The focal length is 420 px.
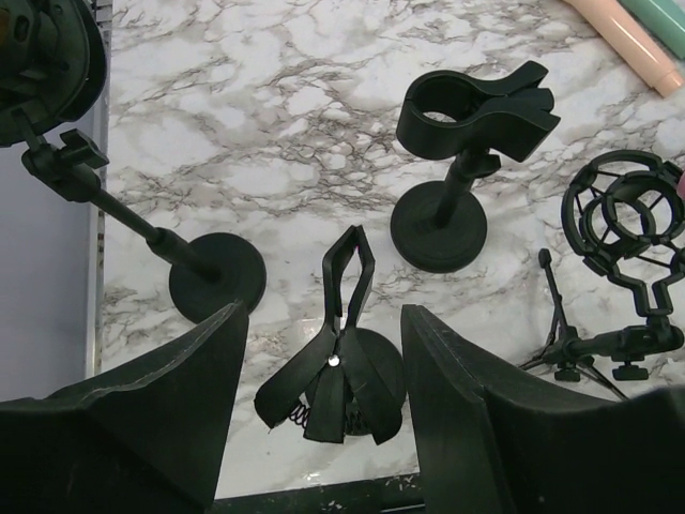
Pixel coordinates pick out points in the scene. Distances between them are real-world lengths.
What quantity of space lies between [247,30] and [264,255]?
0.330m

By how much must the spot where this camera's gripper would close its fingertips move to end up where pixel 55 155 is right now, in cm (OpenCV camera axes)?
(-14.7, -7.5, 6.9)

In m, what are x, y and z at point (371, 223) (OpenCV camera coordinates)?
(0.031, -0.046, 0.494)

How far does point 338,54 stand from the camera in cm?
56.1

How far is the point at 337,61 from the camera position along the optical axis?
0.558 m

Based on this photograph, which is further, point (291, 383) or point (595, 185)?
point (595, 185)

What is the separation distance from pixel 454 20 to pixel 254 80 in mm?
285

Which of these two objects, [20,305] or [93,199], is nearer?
[93,199]

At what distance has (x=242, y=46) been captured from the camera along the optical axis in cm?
57.2

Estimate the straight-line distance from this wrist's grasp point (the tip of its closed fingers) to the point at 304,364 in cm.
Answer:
1.9

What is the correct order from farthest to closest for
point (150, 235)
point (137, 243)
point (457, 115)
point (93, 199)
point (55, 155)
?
1. point (137, 243)
2. point (150, 235)
3. point (457, 115)
4. point (93, 199)
5. point (55, 155)

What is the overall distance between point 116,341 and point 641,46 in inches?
28.27

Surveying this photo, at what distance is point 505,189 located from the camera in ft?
1.634

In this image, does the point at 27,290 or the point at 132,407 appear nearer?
the point at 132,407

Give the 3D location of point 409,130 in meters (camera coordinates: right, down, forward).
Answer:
(0.041, -0.085, 0.271)

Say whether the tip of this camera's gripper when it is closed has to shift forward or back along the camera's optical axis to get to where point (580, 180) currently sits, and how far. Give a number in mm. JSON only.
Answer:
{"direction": "forward", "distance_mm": 148}

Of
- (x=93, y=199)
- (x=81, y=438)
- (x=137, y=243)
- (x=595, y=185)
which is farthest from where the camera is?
(x=137, y=243)

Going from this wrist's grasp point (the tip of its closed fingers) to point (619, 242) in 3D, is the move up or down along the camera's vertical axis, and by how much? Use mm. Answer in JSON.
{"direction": "up", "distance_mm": 32}

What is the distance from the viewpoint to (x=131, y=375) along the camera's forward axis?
0.084 m

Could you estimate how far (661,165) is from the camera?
0.291 meters

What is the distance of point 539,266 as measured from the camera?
1.545 feet

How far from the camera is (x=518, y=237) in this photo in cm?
48.2

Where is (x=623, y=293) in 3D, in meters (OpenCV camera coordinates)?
(0.308, 0.035, 0.459)

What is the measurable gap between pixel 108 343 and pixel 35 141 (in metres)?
0.313

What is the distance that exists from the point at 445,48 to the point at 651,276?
0.378 metres

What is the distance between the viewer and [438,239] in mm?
468
